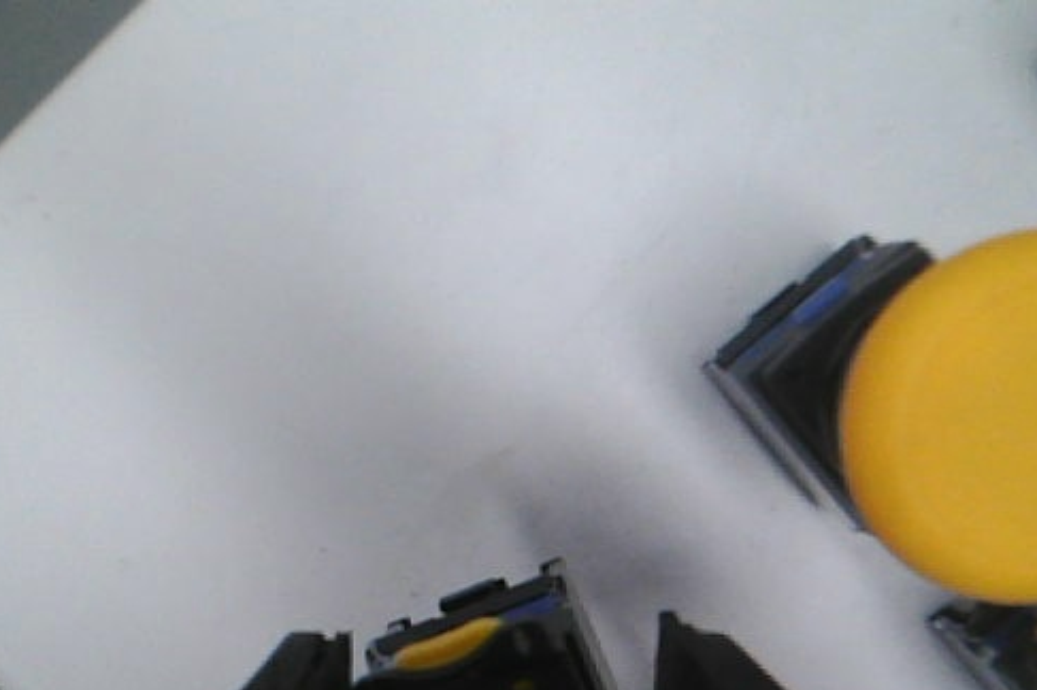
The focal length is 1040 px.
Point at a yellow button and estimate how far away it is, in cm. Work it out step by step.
Location: (1012, 405)
Opposite edges: (1010, 235), (1010, 601)
Apparent span = 601 - 235 = 366 px
Actual span ≈ 3.6 cm
Depth = focal length * actual span / apparent span = 1040 * 3.6 / 366 = 10.2 cm
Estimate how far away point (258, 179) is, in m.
0.17
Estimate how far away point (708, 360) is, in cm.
17.1
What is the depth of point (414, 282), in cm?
17.5
